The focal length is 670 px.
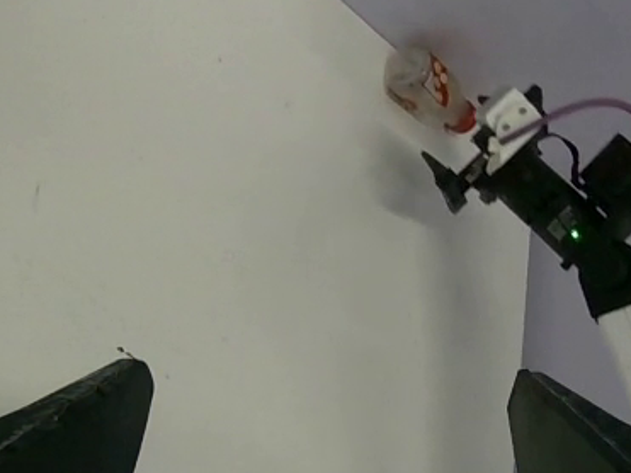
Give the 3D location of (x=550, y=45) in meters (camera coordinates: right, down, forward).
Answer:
(0.256, -0.207, 0.734)

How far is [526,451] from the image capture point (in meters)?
0.128

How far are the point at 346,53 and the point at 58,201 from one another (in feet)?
1.203

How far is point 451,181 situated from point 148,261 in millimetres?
306

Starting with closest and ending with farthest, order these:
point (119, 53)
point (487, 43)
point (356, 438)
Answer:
point (119, 53), point (356, 438), point (487, 43)

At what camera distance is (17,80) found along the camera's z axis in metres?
0.456

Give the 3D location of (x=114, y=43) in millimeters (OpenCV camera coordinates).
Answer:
(-146, -140, 514)

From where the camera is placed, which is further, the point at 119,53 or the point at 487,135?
the point at 487,135

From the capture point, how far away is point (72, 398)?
0.116 metres

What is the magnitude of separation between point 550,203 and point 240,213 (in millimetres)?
286

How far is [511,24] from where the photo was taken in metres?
0.714

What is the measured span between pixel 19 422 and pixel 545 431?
0.292 feet

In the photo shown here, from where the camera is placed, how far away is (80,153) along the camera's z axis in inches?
19.00

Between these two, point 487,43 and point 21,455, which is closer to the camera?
point 21,455

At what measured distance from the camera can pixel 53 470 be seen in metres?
0.103

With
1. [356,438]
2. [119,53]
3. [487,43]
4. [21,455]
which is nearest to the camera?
[21,455]

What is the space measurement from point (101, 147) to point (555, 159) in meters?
0.698

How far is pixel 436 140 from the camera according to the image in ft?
2.735

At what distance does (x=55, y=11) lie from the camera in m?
0.482

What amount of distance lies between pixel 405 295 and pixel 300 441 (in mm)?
226

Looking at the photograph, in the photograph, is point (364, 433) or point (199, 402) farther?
point (364, 433)

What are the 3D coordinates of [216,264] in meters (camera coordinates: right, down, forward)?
(-0.081, 0.024, 0.561)

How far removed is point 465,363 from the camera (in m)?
0.837
